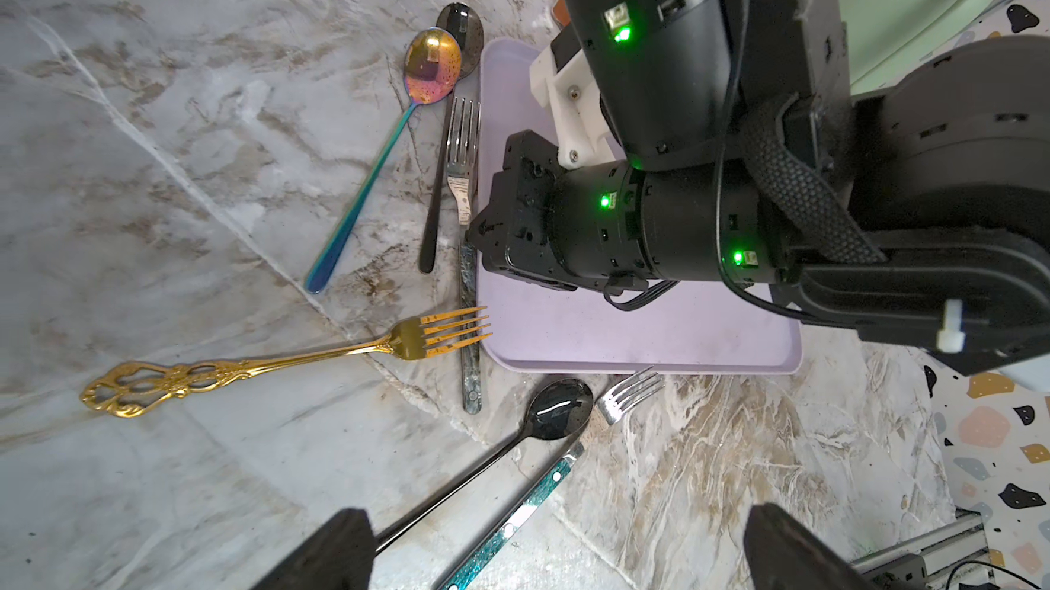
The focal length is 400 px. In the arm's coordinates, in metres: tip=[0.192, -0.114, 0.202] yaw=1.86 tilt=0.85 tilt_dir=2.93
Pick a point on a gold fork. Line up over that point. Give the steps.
Gold fork: pixel (120, 394)
Where the gripper would land: (417, 453)
Offset right in the image ≈ -0.145 m
Offset up in the image ≈ 0.033 m
Image right, in the arm's axes = (cos(yaw), sin(yaw)) = (cos(1.86), sin(1.86)) = (-0.285, 0.958)
Image up, in the arm's axes = (-sin(yaw), cos(yaw)) = (-0.958, -0.285)
Move = offset right × image right + offset up × image up = -0.145 × (-0.285, 0.958) + 0.033 × (-0.958, -0.285) = (0.010, -0.148) m
Goal = tip + move = (0.192, -0.114) + (0.010, -0.148) = (0.202, -0.262) m
Distance to move = √(0.010² + (-0.148)²) = 0.148 m
Already lined up (within 0.02 m)? 0.148 ≥ 0.02, so no
